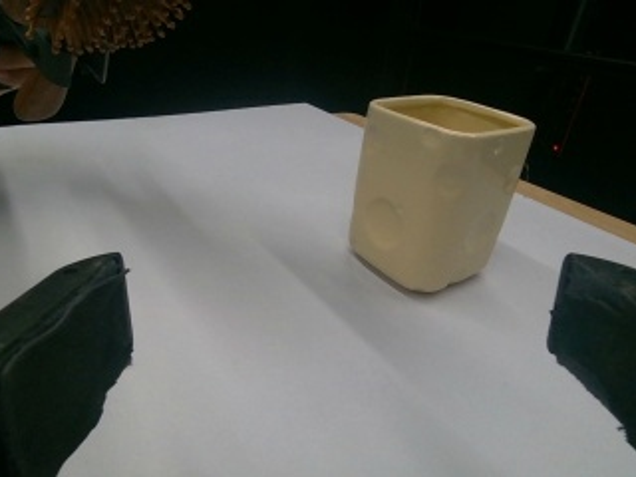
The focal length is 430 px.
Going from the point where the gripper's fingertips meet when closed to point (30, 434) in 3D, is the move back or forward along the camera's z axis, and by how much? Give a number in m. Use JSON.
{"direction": "back", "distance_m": 0.055}

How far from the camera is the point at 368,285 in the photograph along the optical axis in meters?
0.292

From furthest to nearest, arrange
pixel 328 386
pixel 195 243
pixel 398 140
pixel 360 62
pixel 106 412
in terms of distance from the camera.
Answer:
1. pixel 360 62
2. pixel 195 243
3. pixel 398 140
4. pixel 328 386
5. pixel 106 412

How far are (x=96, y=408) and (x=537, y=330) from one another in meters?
0.263

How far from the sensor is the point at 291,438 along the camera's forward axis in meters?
0.189

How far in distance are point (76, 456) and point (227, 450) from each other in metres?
0.061

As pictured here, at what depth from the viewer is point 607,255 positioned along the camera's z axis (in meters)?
0.363

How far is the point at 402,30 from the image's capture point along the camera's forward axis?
4.538ft

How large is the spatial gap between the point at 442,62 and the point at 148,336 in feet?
4.737

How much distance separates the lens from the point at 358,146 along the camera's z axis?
54.7 cm

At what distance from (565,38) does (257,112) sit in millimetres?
1567

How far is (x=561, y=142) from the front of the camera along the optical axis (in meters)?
1.771

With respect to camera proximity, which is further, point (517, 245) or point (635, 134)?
point (635, 134)

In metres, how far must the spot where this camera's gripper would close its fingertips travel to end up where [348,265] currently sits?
0.201

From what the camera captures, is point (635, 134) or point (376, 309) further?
point (635, 134)

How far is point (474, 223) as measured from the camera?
0.264m

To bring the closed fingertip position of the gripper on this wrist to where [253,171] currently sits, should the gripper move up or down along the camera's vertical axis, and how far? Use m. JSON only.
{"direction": "up", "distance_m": 0.075}

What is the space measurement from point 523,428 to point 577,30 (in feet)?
6.276

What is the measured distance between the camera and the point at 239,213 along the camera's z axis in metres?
0.365

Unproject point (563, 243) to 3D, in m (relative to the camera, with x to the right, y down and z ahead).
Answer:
(0.208, 0.004, 0.373)

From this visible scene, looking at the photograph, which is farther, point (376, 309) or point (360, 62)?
point (360, 62)

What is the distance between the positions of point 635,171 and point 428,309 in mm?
1508

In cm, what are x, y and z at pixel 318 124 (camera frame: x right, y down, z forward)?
(0.1, -16.4, 61.9)

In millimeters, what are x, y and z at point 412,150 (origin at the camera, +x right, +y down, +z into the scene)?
(53, -50, 246)

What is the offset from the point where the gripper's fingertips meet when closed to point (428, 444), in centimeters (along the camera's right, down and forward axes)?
(4.4, 8.5, 8.0)

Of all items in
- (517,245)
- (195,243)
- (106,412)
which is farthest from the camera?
(517,245)

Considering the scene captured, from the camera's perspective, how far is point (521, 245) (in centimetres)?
36.4
